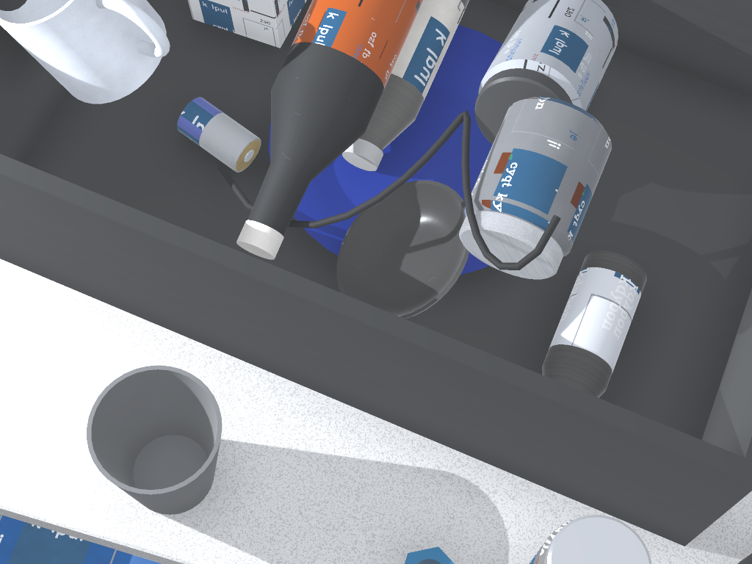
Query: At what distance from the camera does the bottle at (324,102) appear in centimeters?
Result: about 90.0 cm
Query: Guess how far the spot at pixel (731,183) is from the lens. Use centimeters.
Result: about 103.4 cm
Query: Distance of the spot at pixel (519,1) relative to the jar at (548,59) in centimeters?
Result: about 17.5 cm
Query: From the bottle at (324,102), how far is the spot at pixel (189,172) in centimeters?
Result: about 16.9 cm
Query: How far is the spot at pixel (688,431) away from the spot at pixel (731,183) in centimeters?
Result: about 21.9 cm
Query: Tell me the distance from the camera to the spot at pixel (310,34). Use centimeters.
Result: about 91.7 cm
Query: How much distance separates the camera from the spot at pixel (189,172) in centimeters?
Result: about 101.8 cm
